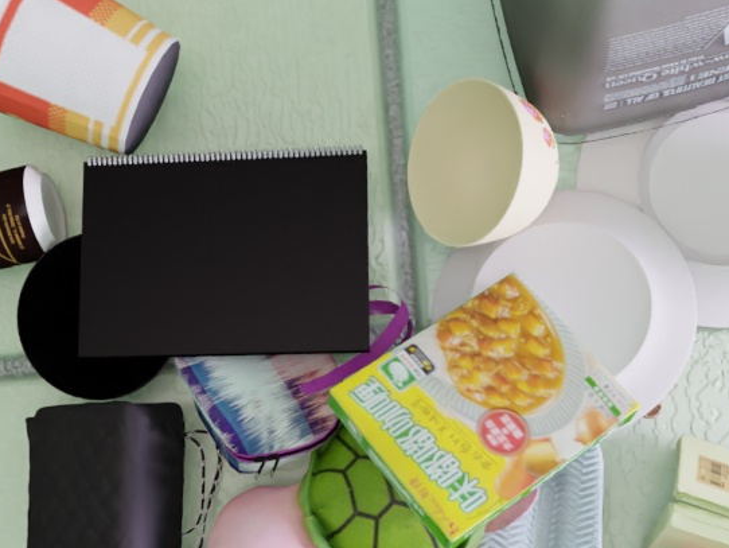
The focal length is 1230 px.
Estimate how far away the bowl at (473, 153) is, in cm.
88.7
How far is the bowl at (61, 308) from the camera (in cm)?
92.9
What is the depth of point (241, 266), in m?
0.874
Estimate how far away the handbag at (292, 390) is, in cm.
90.0
